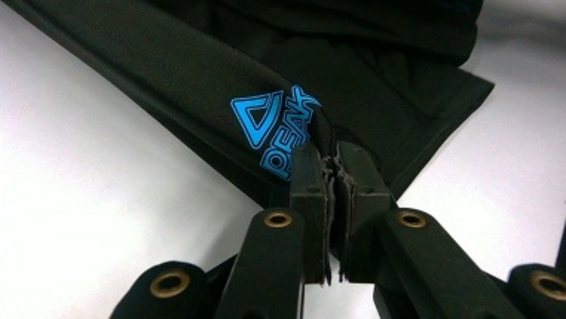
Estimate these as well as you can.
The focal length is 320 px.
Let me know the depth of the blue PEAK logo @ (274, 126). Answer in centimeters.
13.0 cm

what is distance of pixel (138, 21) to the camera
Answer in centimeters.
16.3 cm

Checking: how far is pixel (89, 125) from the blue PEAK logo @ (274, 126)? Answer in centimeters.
12.2 cm

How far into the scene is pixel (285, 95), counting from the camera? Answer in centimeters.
13.0 cm

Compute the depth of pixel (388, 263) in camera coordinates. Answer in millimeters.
73 mm

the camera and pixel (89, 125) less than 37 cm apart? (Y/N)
Y

